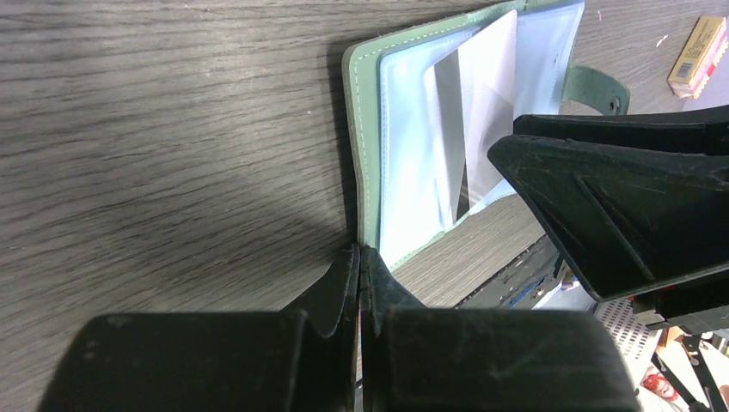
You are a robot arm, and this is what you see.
So how far is the small yellow-red box @ (699, 55) from pixel (385, 154)?
Roughly 44.5 cm.

Report the depth value at the small yellow-red box @ (699, 55).
Roughly 38.4 cm.

Roughly how far is pixel (217, 51) from pixel (492, 260) in the actual scene?
Roughly 23.5 cm.

Of pixel (217, 51) and pixel (385, 154), which sits deeper in the scene?
Pixel (385, 154).

Judging by depth only, is pixel (492, 260) nearer to the viewer than pixel (357, 283)?
No.

